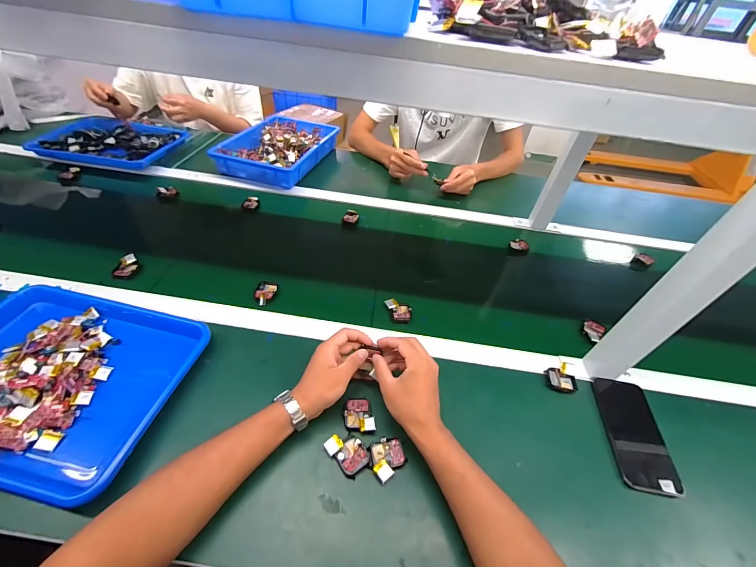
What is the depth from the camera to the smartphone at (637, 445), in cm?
47.7
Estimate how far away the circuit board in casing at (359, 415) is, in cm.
45.8
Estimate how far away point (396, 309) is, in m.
0.595
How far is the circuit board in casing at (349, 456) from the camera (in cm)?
42.5
